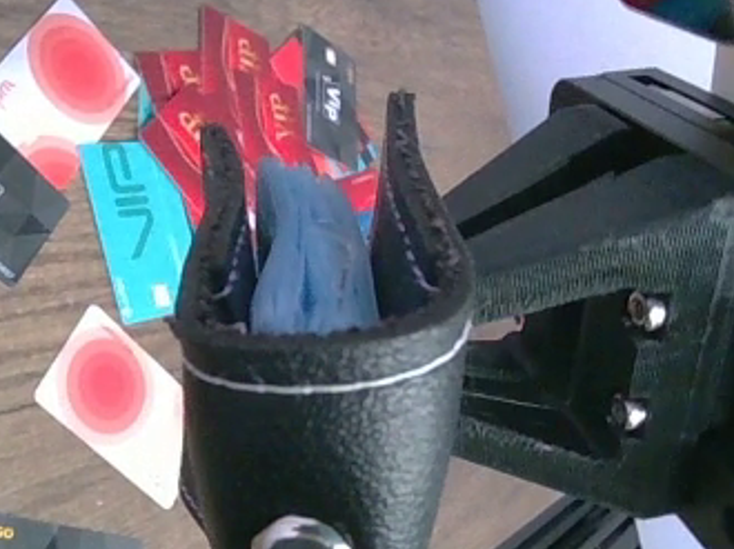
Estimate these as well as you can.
### Could you work out the distance between the card holder located at [319, 447] and the spot at [74, 414]?
A. 330 mm
B. 550 mm
A.

### For the card holder located at [319, 447] and the spot at [468, 158], whose distance to the camera is larger?
A. the spot at [468, 158]
B. the card holder located at [319, 447]
A.

### Now determine: the spot at [314, 267] or the spot at [712, 263], which is farther from the camera?
A. the spot at [712, 263]
B. the spot at [314, 267]
A.

### What is the direct line distance between the spot at [350, 505] and the spot at [712, 263]?
A. 98 mm
B. 281 mm
C. 166 mm
A.

### Depth reading at the spot at [34, 350]?
A. 353 mm
B. 169 mm
A.

### what depth is the spot at [686, 165] at
A. 148 mm
B. 32 mm
C. 68 mm
D. 15 mm
A.

### Which of the spot at [74, 414] and the spot at [350, 505] is at the greater distance from the camera?
A. the spot at [74, 414]
B. the spot at [350, 505]
A.

### What is the true 3D distance from the spot at [314, 267] to the spot at [34, 350]?
A. 653 mm
B. 959 mm
C. 303 mm
D. 445 mm
C.

